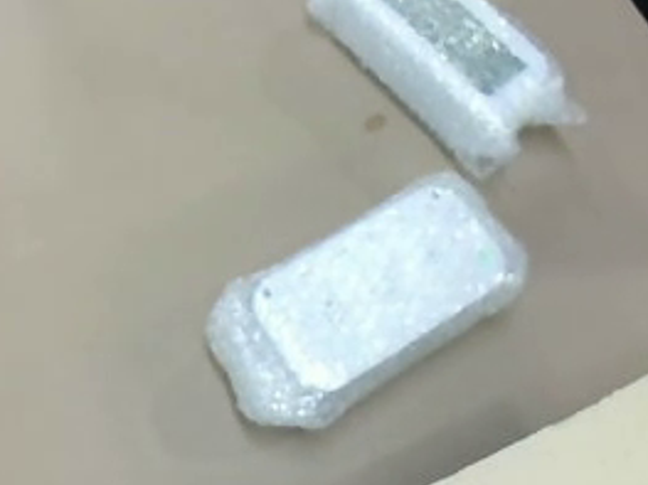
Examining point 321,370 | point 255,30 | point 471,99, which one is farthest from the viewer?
point 255,30

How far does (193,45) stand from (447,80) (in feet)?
0.55

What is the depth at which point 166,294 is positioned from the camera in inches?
19.73

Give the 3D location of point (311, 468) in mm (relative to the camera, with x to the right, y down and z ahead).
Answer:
(-6, 122, 470)

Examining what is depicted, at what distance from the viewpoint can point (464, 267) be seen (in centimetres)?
47.3

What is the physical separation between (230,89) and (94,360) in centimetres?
19.4

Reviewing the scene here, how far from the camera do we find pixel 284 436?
476 mm

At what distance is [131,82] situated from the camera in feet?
1.82

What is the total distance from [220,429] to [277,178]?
15.7cm

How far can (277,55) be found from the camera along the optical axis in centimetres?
57.8

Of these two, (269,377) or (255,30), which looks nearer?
(269,377)

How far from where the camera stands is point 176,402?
0.48 metres

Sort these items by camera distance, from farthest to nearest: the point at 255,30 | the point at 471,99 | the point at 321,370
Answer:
the point at 255,30
the point at 471,99
the point at 321,370

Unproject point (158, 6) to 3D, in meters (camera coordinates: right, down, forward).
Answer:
(-0.110, -0.161, 0.584)

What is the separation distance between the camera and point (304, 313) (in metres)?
0.45

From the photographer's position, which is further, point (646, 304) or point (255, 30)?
point (255, 30)

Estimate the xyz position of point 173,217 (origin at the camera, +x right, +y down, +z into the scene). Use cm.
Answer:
(-8.8, -1.5, 52.1)

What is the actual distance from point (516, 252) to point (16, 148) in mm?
305

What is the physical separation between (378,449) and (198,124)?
22.6 centimetres

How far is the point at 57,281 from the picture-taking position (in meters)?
0.50

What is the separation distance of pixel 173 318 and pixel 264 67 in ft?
0.59

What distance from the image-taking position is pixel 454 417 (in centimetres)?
49.2

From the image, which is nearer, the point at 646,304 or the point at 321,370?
the point at 321,370
